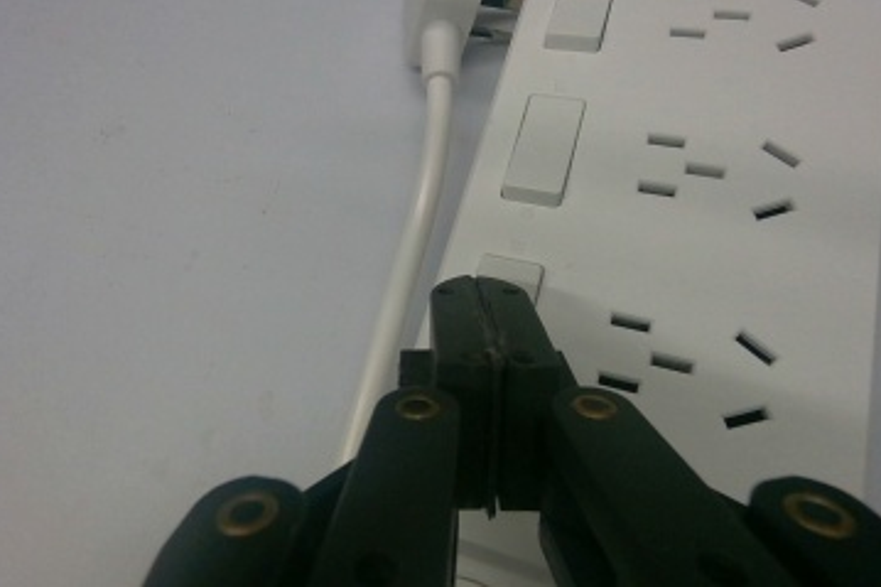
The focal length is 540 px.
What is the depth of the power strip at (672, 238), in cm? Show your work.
Real size: about 8.4 cm
Edge pixels: (456, 224), (877, 253)
Size in the image = sqrt((877 - 456)^2 + (253 - 224)^2) = 422 px
Depth = focal length * real size / size in the image = 540 * 8.4 / 422 = 10.7 cm
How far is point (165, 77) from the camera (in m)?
0.196
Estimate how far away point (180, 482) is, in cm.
14.2
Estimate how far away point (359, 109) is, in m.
0.172
